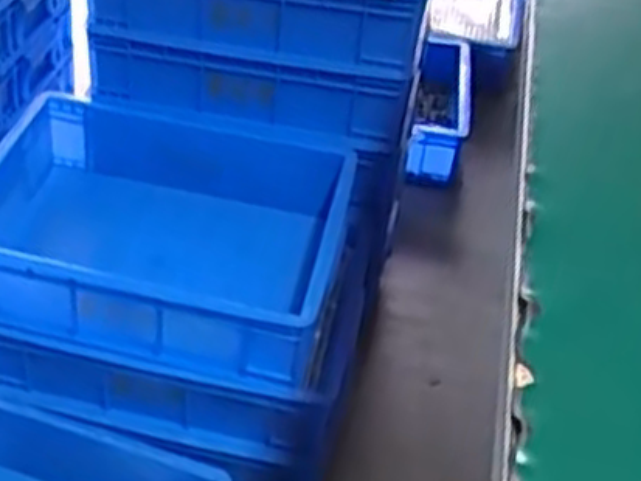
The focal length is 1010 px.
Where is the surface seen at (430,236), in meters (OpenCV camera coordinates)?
(0.160, -0.008, 1.537)

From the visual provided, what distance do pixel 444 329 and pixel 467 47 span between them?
0.625m

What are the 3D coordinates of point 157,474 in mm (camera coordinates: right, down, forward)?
(-177, 250, 1107)

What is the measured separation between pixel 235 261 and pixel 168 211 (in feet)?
0.353

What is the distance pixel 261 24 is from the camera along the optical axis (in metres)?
1.138

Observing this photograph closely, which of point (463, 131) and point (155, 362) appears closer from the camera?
point (155, 362)

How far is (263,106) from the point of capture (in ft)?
3.980

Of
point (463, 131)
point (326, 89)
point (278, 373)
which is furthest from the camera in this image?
point (463, 131)

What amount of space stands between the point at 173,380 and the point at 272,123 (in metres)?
0.339

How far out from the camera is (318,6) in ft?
3.645

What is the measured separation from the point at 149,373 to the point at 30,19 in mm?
680

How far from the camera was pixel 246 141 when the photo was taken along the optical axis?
1223mm

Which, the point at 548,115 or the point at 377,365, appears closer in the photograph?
the point at 548,115

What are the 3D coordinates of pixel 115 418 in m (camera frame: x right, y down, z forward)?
(-0.228, 0.197, 1.131)

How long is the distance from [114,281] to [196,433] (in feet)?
0.716

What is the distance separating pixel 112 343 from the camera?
3.482 feet

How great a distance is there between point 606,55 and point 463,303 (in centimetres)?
87.8

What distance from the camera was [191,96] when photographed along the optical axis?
3.998 ft

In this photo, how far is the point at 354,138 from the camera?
1216 mm

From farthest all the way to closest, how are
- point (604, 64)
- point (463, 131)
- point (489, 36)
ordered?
point (489, 36) → point (463, 131) → point (604, 64)

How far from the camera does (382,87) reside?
115.7 centimetres

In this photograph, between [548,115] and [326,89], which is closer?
[548,115]

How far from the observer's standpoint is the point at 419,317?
4.630 ft
